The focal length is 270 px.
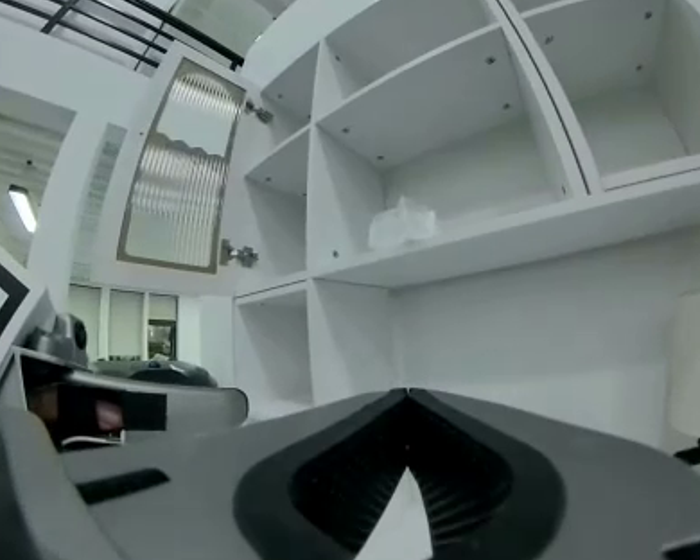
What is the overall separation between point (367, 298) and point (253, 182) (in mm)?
466

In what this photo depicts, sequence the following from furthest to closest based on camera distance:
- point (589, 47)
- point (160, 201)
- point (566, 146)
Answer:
1. point (160, 201)
2. point (589, 47)
3. point (566, 146)

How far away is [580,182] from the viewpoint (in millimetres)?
203

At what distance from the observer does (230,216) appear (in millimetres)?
664

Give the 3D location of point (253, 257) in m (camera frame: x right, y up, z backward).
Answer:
(-0.246, 0.055, -0.692)

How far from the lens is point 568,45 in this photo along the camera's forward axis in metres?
0.256

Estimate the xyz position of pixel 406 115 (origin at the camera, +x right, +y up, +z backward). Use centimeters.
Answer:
(10.4, 33.4, -48.6)

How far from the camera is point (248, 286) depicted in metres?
0.673

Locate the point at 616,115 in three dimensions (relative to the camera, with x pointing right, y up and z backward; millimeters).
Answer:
(495, 319, -308)

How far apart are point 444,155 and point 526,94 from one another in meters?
0.271

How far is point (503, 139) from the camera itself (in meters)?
0.476

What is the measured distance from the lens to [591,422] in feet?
1.102

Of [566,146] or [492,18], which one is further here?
[492,18]

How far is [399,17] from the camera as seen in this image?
1.638ft

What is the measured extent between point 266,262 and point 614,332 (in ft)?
2.599

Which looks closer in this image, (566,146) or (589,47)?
(566,146)

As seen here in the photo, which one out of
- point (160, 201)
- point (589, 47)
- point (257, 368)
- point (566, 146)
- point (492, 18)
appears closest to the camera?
point (566, 146)

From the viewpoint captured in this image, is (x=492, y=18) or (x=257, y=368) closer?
(x=492, y=18)

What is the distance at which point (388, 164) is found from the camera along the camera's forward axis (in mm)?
659

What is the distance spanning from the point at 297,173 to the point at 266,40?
2.185 metres

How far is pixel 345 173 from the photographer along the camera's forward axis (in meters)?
0.573

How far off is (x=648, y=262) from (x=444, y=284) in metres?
0.404
